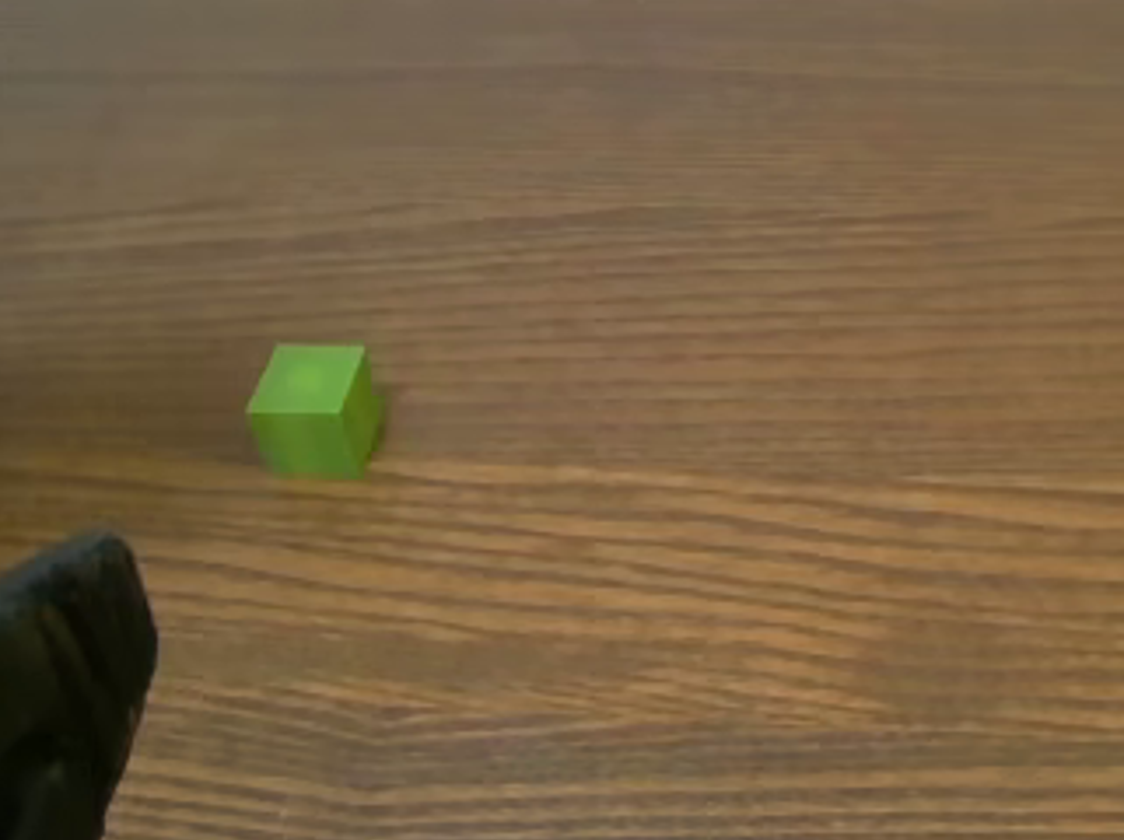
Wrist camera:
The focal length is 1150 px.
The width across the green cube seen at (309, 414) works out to 3.6 cm.
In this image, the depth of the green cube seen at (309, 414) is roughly 31.5 cm.
